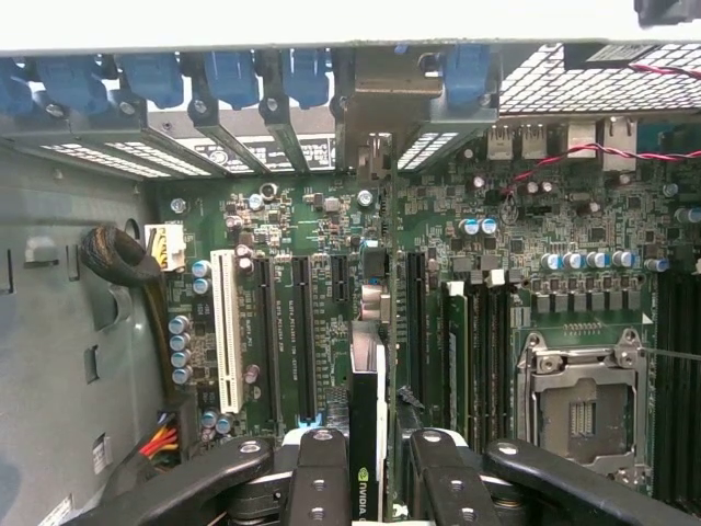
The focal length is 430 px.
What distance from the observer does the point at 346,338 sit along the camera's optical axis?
0.240m

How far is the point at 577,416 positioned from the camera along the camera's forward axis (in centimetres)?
24.5

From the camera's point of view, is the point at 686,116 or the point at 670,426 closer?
the point at 686,116

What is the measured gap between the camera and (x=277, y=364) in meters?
0.237

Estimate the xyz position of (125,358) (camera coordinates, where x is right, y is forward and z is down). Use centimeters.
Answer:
(-10.6, 20.3, 4.3)

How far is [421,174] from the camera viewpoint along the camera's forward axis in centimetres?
23.4

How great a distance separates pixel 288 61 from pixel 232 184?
0.133 meters

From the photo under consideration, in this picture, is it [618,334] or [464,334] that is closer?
[464,334]

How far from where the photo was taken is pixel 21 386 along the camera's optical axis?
0.137m

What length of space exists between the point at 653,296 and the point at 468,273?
0.109 m

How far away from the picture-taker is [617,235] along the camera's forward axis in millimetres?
239

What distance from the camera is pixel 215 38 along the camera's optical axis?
8.1 centimetres

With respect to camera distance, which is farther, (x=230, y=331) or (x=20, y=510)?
(x=230, y=331)

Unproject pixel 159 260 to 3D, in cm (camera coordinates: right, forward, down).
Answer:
(-9.0, 20.4, -0.4)

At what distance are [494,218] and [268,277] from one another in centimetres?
12.7

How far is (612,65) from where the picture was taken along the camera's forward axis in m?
0.106

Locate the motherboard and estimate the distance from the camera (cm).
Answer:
[328, 220], 23.4 cm

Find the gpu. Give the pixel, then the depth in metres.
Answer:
(364,416), 0.122 metres

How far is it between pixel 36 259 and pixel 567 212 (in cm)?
24.7
